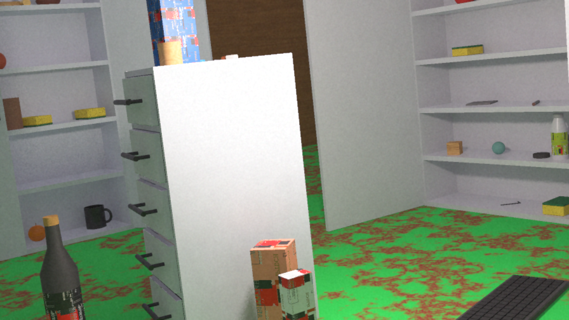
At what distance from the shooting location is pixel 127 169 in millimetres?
2597

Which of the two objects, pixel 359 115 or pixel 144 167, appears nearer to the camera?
pixel 144 167

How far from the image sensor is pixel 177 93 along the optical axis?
1332 mm

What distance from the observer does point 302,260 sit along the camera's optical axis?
4.854 ft

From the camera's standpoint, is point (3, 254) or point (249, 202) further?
point (3, 254)

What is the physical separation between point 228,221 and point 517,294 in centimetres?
63.8

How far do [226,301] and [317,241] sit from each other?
2.539 ft

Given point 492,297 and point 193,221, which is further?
point 492,297

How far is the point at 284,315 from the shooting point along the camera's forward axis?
4.068 feet

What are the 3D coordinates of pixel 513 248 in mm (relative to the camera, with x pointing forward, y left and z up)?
(1860, -618, -239)

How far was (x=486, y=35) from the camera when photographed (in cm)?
236.1

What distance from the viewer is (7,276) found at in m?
2.136

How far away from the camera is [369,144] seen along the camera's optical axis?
7.626 ft

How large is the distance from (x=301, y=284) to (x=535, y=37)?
140.1 cm

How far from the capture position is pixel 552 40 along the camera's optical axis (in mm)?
2166

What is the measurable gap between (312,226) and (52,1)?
4.016 ft

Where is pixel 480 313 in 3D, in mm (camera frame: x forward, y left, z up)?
(1394, -397, -310)
